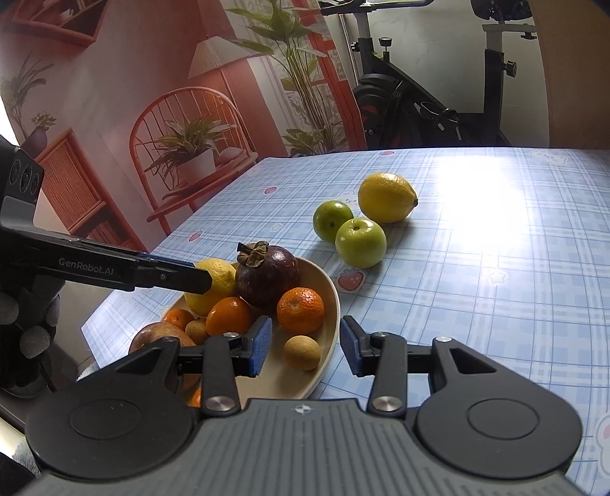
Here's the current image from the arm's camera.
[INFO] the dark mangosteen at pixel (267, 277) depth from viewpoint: 23.4 centimetres.
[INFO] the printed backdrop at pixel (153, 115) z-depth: 78.1 centimetres.
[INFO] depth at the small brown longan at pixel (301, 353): 15.7 centimetres.
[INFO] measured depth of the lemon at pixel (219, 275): 25.6 centimetres.
